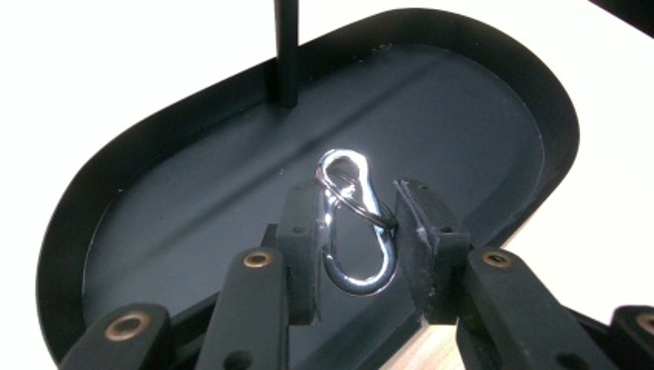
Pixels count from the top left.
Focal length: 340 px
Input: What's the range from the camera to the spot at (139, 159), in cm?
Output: About 17.8 centimeters.
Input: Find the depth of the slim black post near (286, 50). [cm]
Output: About 18.2 centimeters.
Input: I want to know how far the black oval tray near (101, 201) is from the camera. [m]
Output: About 0.164 meters.
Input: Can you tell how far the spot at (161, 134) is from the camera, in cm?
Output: About 17.8 centimeters.
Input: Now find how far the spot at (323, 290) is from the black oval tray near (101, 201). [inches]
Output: About 4.6 inches.
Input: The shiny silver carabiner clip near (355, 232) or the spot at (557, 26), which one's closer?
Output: The shiny silver carabiner clip near (355, 232).
